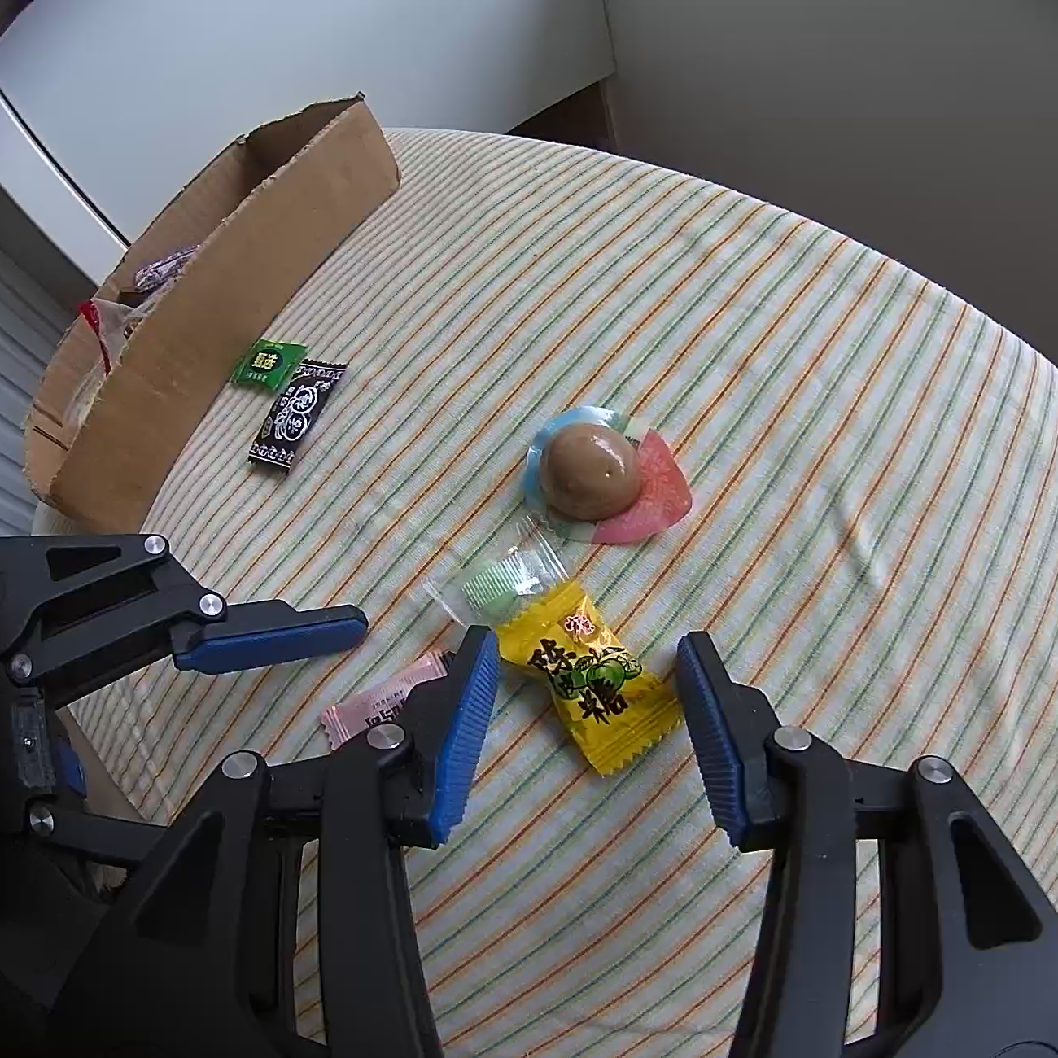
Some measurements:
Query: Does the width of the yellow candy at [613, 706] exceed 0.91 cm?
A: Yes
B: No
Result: A: Yes
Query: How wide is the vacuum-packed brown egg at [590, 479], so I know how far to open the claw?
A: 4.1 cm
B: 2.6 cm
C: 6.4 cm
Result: B: 2.6 cm
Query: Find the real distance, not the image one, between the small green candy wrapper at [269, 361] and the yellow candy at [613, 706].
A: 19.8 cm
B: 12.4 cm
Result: A: 19.8 cm
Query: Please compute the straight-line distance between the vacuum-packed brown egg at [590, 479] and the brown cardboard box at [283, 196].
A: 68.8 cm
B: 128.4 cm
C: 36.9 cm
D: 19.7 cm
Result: D: 19.7 cm
